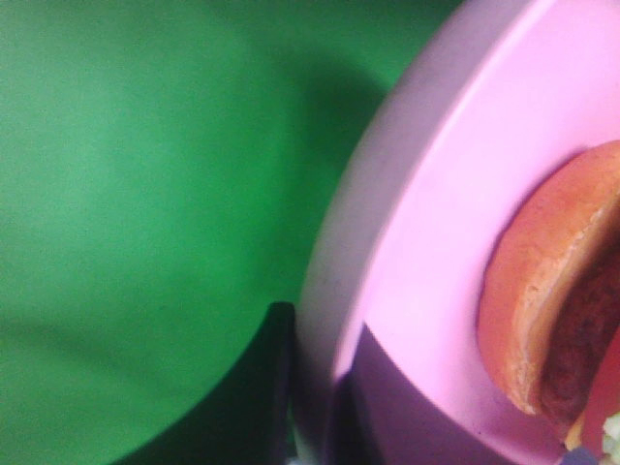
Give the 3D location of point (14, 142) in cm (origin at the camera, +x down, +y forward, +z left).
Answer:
(-2.2, 15.2, 9.2)

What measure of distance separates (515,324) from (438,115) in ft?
0.295

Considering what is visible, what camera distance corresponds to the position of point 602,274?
0.444ft

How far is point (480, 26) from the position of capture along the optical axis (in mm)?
78

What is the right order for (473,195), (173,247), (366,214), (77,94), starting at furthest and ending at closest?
1. (173,247)
2. (77,94)
3. (473,195)
4. (366,214)

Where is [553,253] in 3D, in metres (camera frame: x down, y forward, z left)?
(0.011, 0.134, -0.067)

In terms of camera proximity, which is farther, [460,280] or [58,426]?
[58,426]

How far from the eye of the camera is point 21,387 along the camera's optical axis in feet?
0.549

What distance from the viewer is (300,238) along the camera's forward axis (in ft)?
0.795

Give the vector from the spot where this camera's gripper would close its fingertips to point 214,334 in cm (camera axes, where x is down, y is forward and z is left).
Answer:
(2.3, 9.8, 4.3)

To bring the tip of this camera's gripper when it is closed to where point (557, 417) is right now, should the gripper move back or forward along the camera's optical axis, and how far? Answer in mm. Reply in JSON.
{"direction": "forward", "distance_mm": 26}

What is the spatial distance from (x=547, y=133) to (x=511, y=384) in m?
0.075

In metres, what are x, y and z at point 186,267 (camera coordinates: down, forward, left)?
(0.022, 0.201, 0.051)

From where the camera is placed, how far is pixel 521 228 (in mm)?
144

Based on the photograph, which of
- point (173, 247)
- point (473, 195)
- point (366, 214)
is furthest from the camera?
point (173, 247)

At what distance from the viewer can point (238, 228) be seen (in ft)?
0.707

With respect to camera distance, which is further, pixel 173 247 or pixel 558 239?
pixel 173 247

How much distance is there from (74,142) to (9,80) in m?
0.026

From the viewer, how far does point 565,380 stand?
140 mm

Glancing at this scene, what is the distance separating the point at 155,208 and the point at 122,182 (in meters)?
0.016

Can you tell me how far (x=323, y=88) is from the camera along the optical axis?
0.232 meters

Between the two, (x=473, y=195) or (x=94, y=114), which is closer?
(x=473, y=195)

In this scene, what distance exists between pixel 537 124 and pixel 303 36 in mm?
121

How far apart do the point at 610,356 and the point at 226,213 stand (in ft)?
0.478

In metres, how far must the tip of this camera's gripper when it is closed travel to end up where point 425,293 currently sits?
0.037

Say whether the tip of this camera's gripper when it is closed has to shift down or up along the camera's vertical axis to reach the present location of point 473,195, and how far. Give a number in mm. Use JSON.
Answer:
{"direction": "up", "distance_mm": 37}

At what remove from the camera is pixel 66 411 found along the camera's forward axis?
0.590ft
